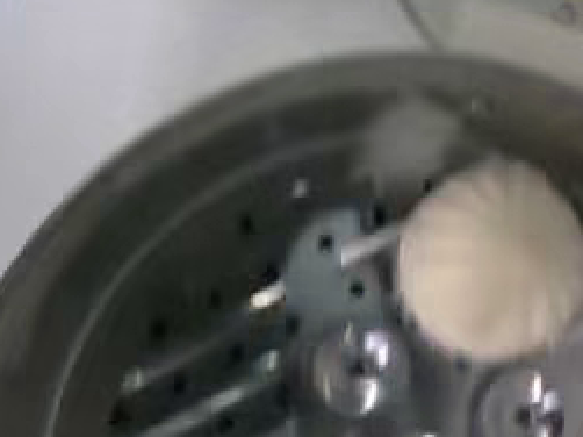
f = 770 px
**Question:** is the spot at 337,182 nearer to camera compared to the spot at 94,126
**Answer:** yes

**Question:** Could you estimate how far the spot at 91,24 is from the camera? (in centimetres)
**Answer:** Maybe 52.1 cm.

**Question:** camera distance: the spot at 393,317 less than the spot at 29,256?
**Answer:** no

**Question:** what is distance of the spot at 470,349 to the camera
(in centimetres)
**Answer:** It's 28.8 cm away.

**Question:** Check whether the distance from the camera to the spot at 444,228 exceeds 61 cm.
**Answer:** no

